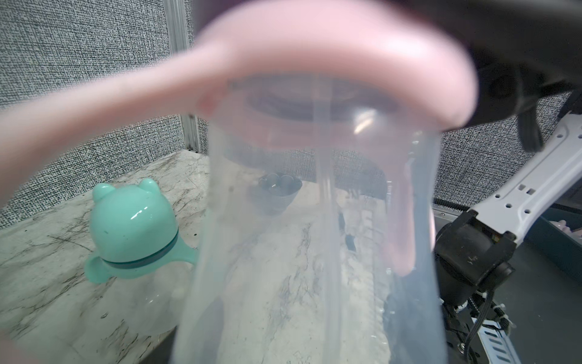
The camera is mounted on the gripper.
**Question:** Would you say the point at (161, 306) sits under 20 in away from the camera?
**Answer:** yes

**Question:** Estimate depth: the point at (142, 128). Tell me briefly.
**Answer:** It's 22.2 in away.

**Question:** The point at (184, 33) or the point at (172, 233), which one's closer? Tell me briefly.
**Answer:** The point at (172, 233) is nearer.

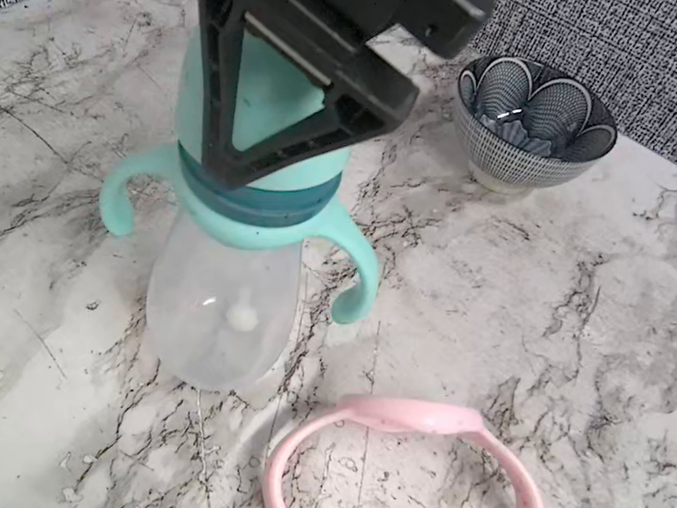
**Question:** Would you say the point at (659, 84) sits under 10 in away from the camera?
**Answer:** no

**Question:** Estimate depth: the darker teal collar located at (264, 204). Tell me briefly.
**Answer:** It's 9.2 in away.

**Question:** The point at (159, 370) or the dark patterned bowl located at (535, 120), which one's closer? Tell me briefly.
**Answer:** The point at (159, 370) is nearer.

